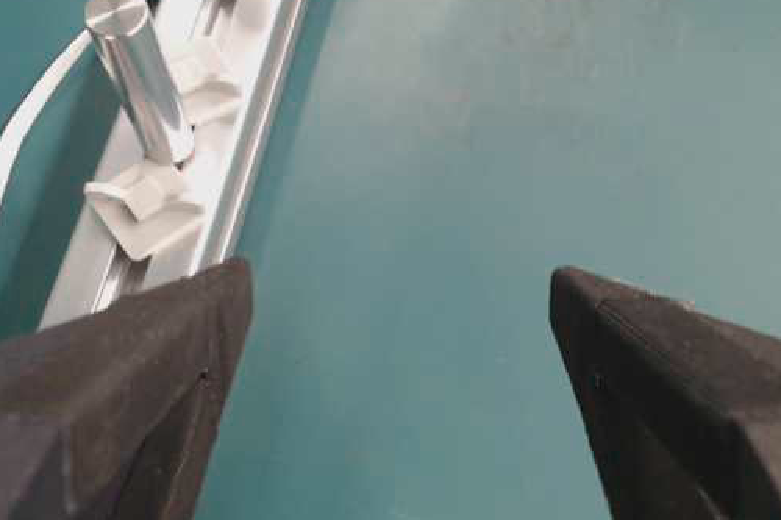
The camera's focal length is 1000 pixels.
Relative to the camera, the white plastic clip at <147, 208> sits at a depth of twenty-two centimetres.
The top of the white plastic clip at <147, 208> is four centimetres above the tabletop.
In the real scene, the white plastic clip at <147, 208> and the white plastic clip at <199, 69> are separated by four centimetres, point to point.
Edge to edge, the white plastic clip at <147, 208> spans two centimetres.
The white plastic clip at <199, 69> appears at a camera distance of twenty-three centimetres.
